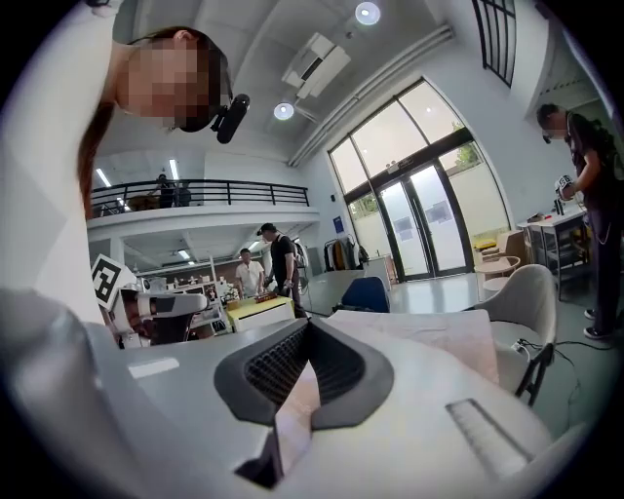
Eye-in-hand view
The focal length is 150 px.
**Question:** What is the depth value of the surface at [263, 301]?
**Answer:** 174.2 cm

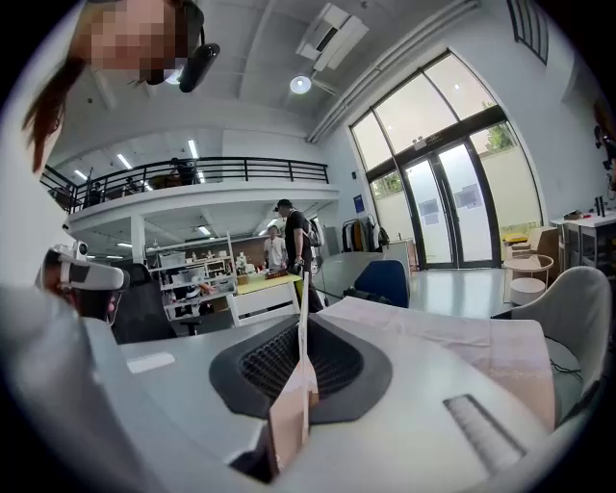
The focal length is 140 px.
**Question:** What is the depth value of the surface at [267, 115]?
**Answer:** 380.1 cm

